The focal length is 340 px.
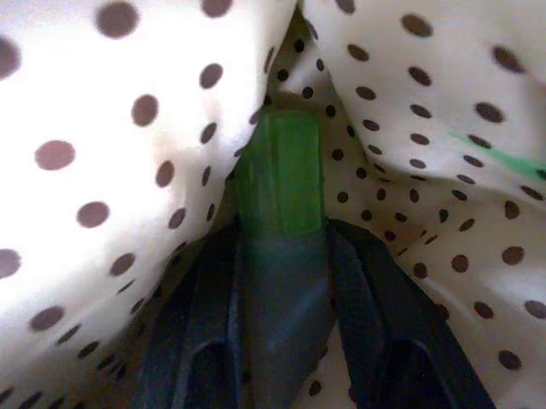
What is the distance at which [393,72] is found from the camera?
0.217 feet

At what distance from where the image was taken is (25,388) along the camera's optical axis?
6.4cm

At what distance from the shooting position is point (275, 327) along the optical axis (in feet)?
0.29

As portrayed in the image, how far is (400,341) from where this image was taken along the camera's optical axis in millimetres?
61

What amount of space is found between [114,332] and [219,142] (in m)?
0.05

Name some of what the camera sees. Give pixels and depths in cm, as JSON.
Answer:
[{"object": "green highlighter", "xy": [279, 175], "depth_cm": 8.5}]

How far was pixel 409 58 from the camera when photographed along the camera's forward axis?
62 mm

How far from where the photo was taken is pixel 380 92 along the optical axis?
7.4 cm

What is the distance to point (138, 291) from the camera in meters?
0.07

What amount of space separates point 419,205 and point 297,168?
41 millimetres

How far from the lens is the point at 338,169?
109mm

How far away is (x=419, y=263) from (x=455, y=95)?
48 millimetres

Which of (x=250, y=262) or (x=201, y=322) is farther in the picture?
(x=250, y=262)

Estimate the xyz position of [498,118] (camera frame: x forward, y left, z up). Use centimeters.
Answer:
(6.1, -4.2, 1.6)

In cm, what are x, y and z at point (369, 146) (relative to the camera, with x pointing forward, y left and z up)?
(9.5, -2.9, 1.7)

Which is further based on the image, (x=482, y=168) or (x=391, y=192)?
(x=391, y=192)

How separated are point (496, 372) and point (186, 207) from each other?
0.249ft
